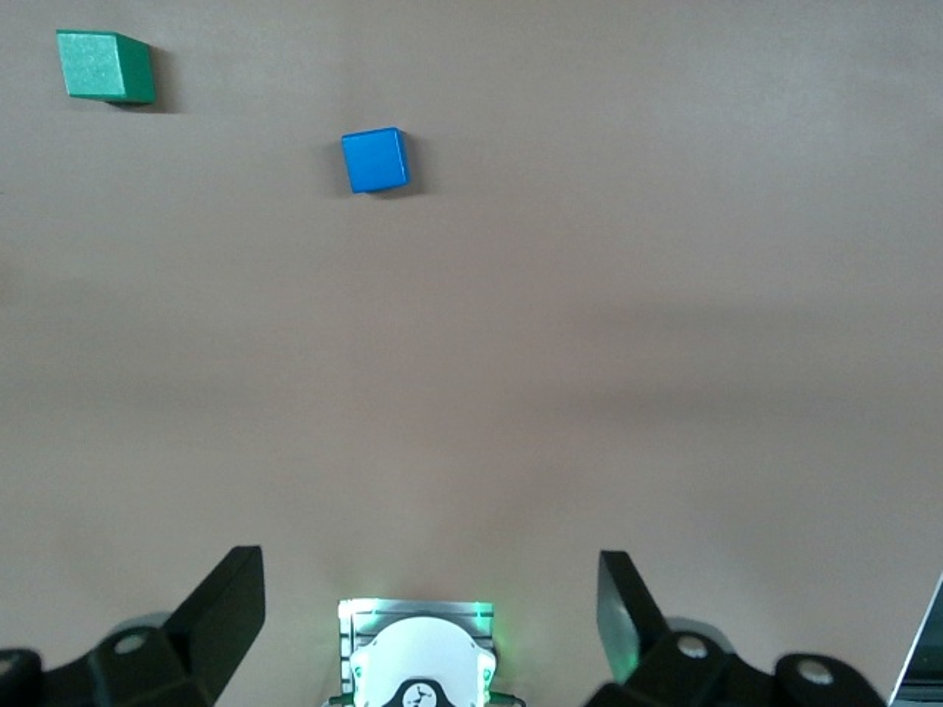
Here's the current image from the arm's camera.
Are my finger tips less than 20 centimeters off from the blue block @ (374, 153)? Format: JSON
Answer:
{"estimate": false}
